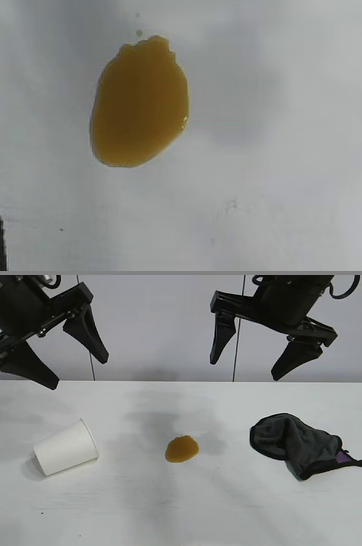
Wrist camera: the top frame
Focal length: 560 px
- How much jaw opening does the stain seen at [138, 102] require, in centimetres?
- 5.2 centimetres
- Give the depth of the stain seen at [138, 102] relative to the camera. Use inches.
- 11.8 inches
